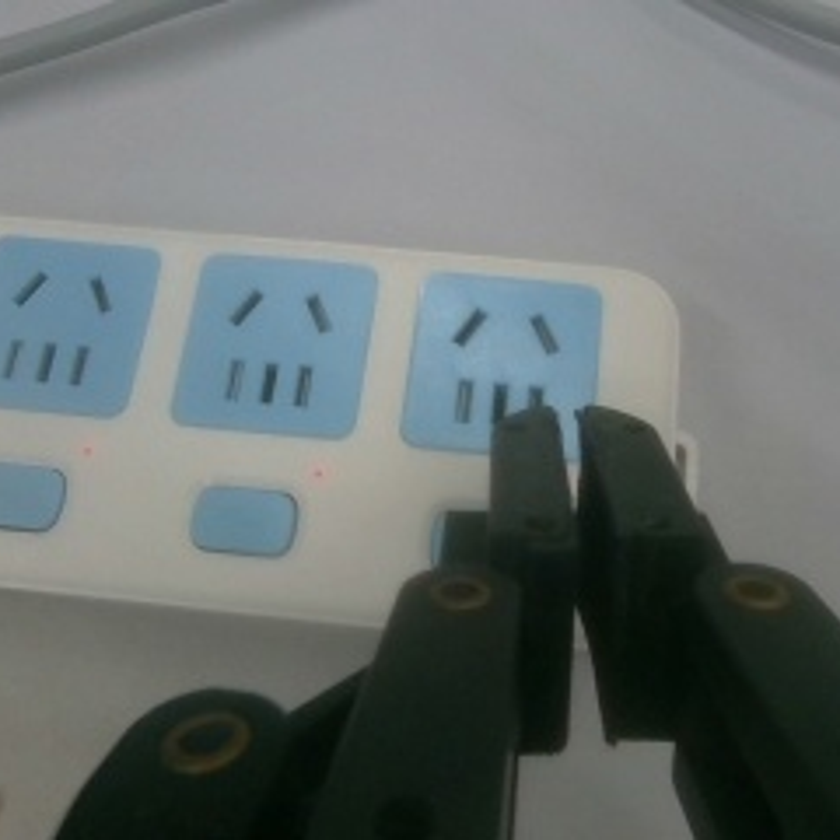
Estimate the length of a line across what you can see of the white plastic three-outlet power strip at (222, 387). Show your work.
Real size ≈ 6.9 cm
Endpoints: (204, 608), (235, 238)
Size in pixels = √((235 − 204)² + (608 − 238)²) = 371 px
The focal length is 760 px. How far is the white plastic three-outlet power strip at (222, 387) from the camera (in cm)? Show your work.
Distance from the camera = focal length × real size / size in pixels = 760 × 6.9 / 371 = 14.1 cm
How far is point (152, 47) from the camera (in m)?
0.193
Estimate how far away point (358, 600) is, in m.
0.129
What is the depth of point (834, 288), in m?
0.176
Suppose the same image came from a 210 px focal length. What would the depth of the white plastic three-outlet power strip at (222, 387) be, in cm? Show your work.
Distance from the camera = focal length × real size / size in pixels = 210 × 6.9 / 371 = 3.9 cm
